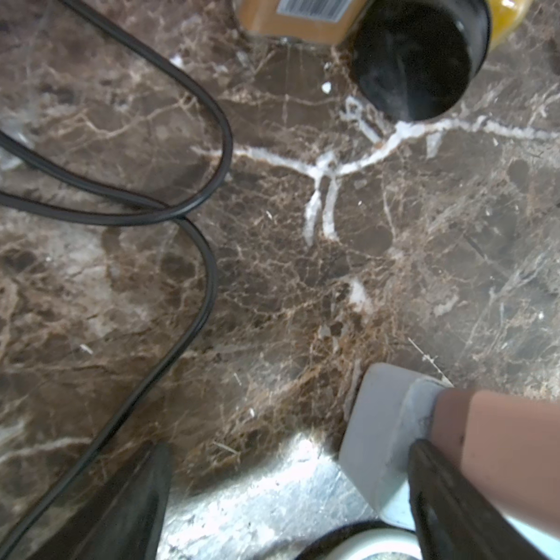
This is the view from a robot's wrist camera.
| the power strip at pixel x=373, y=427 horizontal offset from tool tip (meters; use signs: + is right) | +0.030 |
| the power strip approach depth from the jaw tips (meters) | 0.012 |
